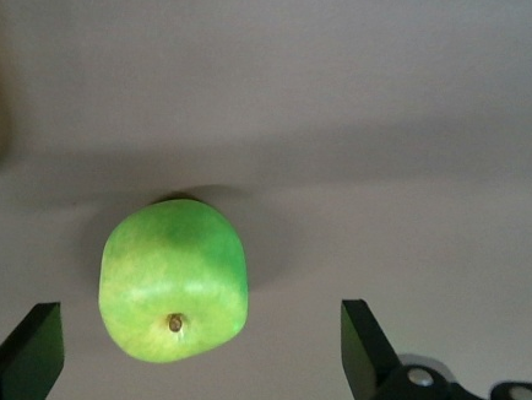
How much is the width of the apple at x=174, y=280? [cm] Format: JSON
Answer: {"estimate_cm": 8}
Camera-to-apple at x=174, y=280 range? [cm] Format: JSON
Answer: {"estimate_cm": 22}
